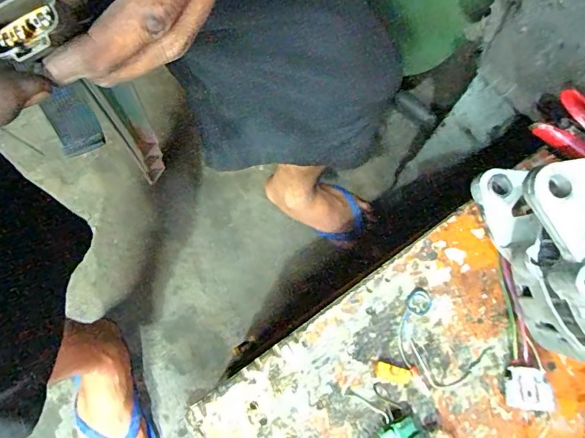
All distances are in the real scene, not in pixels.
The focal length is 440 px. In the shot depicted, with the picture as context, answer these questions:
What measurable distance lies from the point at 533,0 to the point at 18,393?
2.021ft

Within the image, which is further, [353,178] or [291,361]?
[353,178]

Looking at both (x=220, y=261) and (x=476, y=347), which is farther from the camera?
(x=220, y=261)

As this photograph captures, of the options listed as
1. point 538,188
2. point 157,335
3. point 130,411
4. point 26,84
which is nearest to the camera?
point 26,84

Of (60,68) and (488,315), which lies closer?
(60,68)

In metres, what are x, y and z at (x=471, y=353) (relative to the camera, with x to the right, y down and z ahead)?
(0.130, 0.097, 0.339)

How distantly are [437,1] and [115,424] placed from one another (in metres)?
0.835

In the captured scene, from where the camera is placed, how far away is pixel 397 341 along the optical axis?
1.096ft

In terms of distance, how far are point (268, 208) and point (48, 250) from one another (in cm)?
45.1

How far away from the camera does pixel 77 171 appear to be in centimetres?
85.2

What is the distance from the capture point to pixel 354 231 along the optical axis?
0.848 metres

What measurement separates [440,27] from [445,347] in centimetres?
55.3

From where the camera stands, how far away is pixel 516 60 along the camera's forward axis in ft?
1.523

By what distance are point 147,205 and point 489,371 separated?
2.264ft

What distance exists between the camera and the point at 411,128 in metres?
0.982

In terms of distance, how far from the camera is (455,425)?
32.3cm

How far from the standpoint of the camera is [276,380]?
0.315m

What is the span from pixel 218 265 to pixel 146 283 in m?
0.136

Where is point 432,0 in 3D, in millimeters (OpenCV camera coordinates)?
(228, -356, 707)

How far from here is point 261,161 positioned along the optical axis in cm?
55.6

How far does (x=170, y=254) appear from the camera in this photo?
83.5 cm

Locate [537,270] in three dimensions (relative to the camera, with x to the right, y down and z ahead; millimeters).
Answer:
(152, 31, 288)

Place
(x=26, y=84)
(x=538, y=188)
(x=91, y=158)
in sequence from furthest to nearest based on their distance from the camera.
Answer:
(x=91, y=158), (x=538, y=188), (x=26, y=84)
